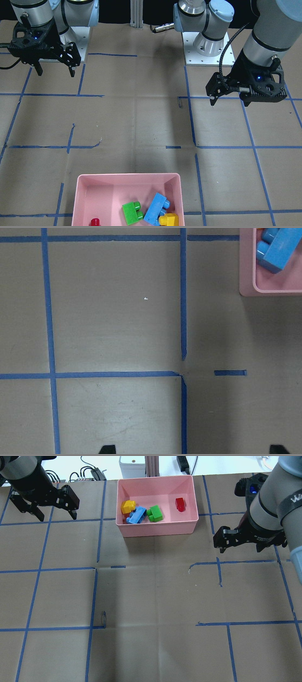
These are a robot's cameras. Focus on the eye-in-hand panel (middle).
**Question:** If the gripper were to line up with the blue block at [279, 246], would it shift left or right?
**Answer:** right

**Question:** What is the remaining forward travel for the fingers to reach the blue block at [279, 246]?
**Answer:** 27.3 centimetres

